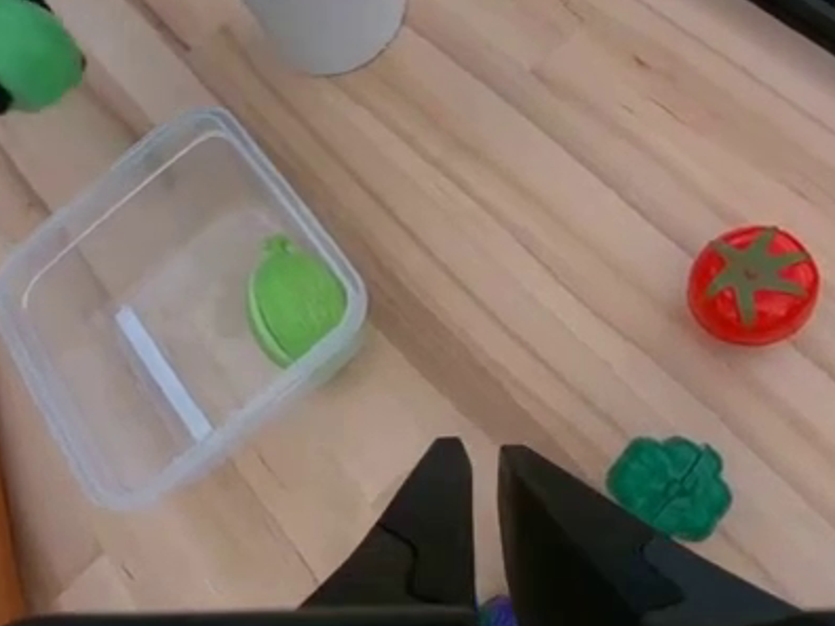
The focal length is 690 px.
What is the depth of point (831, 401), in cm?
31.9
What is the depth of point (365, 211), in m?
0.406
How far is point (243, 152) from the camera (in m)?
0.358
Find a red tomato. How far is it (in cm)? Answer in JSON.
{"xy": [755, 272], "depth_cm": 29.9}
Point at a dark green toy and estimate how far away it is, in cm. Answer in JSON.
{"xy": [667, 483], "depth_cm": 28.1}
